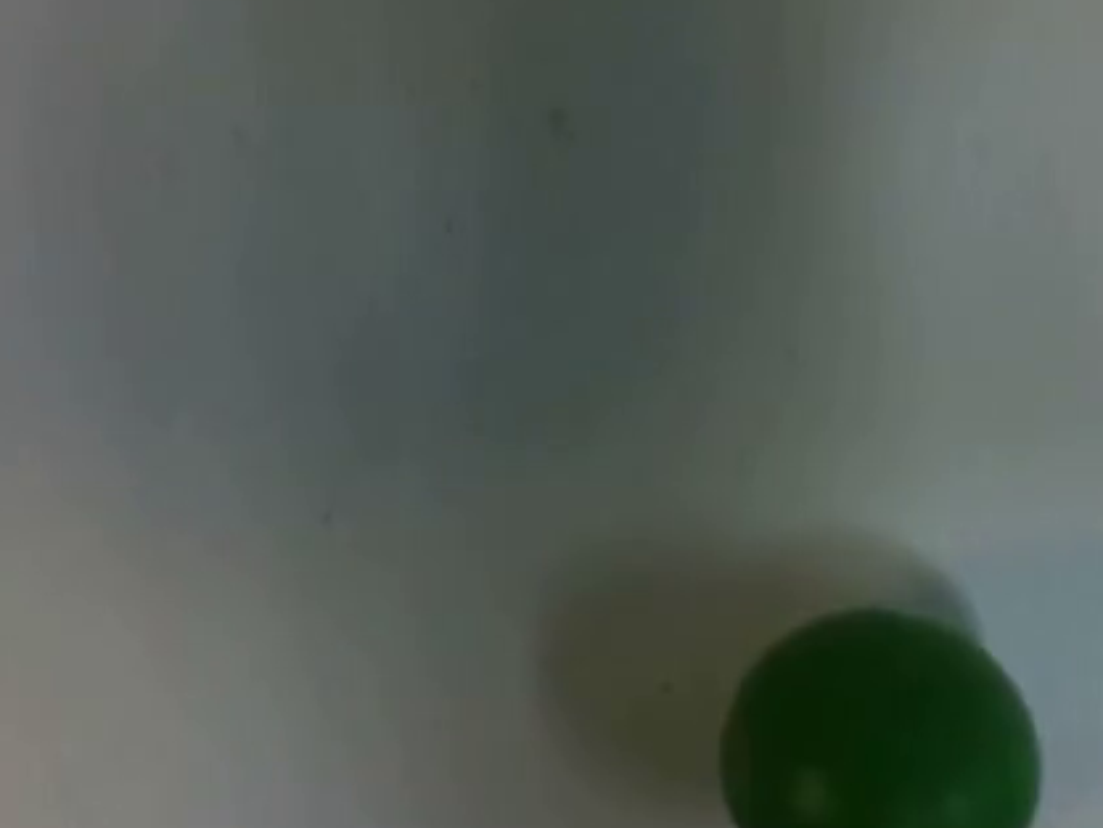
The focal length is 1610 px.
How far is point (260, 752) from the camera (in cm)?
26.2
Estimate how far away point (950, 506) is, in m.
0.246
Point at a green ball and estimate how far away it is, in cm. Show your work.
Position in the image: (879, 739)
Edges: (723, 763), (1038, 763)
Size in pixels = 1038 - 723 = 315 px
True size ~ 4.4 cm
Depth = focal length * true size / size in pixels = 1610 * 4.4 / 315 = 22.5 cm
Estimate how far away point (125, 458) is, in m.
0.251
